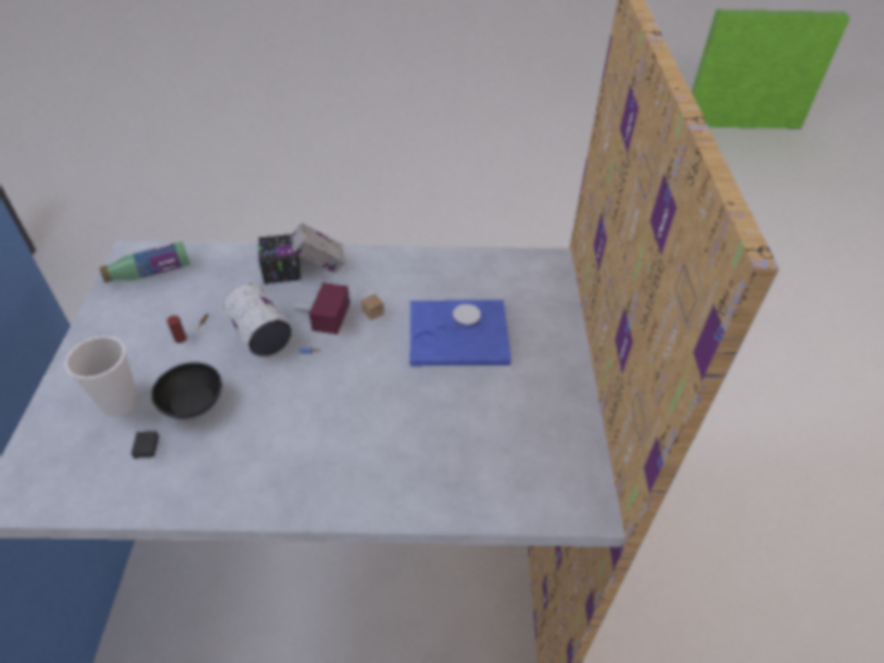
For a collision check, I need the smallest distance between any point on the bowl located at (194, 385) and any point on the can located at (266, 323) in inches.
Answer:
2.4 inches
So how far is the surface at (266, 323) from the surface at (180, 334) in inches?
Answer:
6.5 inches
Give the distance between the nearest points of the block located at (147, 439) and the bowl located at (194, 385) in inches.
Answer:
0.9 inches
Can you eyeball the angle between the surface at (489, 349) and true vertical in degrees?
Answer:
90 degrees
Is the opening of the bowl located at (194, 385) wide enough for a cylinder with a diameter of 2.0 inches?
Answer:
Yes
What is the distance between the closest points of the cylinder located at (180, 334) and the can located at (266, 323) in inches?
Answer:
2.7 inches
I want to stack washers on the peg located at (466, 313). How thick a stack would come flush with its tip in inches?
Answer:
0.6 inches
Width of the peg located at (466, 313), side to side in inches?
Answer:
1.8 inches
